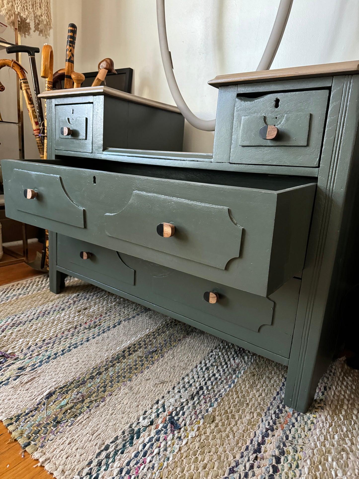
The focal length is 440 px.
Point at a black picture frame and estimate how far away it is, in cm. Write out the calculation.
Pixel: (112, 78)
Edge pixels: (61, 81), (131, 78)
Apparent size = √((131 − 61)² + (81 − 78)²) = 70 px
Real size ≈ 30.6 cm
Depth = focal length × real size ÷ apparent size = 440 × 30.6 ÷ 70 = 192.3 cm
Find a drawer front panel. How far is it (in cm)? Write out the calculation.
Pixel: (194, 212)
Edge pixels: (5, 191), (304, 246)
Apparent size = √((304 − 5)² + (246 − 191)²) = 304 px
Real size ≈ 69.8 cm
Depth = focal length × real size ÷ apparent size = 440 × 69.8 ÷ 304 = 101.0 cm
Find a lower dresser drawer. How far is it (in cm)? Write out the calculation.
Pixel: (189, 295)
Edge pixels: (57, 253), (292, 328)
Apparent size = √((292 − 57)² + (328 − 253)²) = 247 px
Real size ≈ 73.1 cm
Depth = focal length × real size ÷ apparent size = 440 × 73.1 ÷ 247 = 130.2 cm
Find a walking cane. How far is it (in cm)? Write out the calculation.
Pixel: (48, 87)
Edge pixels: (44, 267), (46, 43)
Apparent size = √((46 − 44)² + (267 − 43)²) = 224 px
Real size ≈ 86.6 cm
Depth = focal length × real size ÷ apparent size = 440 × 86.6 ÷ 224 = 170.1 cm
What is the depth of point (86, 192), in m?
1.193
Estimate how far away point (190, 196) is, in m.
1.011
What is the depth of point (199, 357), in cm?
136.9
